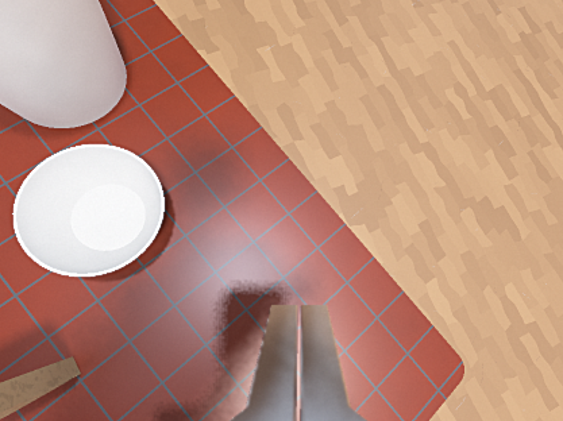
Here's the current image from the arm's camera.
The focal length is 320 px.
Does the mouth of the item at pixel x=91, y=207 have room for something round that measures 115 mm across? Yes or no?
no
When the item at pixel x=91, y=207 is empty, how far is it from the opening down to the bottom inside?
24 mm
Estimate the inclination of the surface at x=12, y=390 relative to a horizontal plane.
90°
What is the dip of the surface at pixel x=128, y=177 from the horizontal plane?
53°
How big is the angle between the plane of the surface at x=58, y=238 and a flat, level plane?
53°
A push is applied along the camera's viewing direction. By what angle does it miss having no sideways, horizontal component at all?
15°
